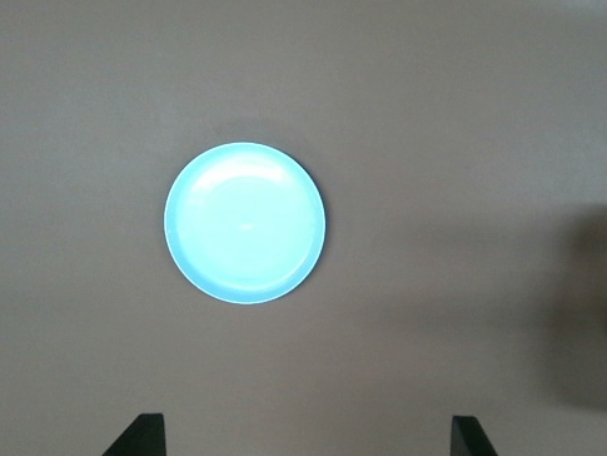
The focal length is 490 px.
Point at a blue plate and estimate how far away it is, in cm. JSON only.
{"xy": [243, 209], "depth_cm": 57.0}
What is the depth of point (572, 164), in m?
0.56
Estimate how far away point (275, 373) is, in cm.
60.1
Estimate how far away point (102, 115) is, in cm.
56.1
